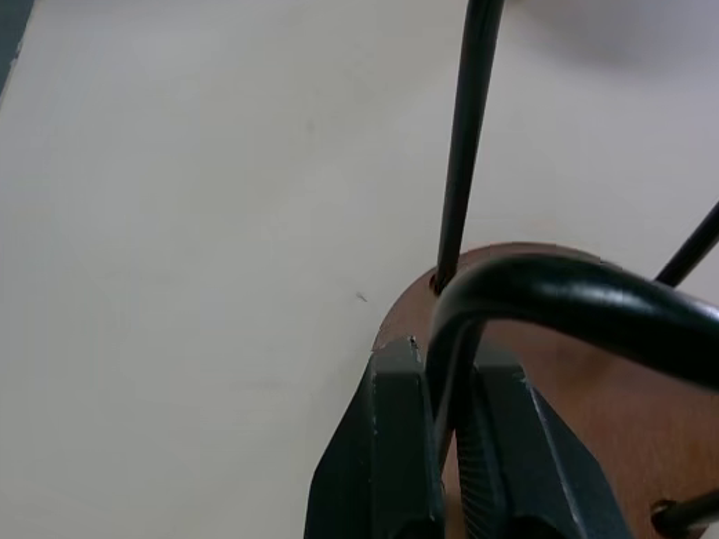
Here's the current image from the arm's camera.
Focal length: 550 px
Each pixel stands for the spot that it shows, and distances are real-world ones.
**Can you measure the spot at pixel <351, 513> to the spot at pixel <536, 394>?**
29 millimeters.

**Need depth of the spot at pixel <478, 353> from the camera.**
80 millimeters.

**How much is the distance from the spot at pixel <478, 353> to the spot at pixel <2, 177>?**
185 millimeters.

